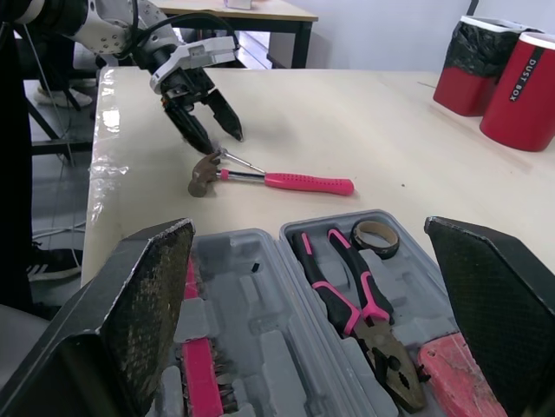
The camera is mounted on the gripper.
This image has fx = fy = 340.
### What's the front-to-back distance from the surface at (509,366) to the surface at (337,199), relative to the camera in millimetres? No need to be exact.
312 mm

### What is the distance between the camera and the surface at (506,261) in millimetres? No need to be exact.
67 mm

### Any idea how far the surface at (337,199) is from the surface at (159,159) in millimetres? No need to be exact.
212 mm

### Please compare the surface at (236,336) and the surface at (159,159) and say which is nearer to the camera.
the surface at (236,336)

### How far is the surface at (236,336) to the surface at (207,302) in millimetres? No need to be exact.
30 mm

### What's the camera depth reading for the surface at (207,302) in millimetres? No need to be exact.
232 mm

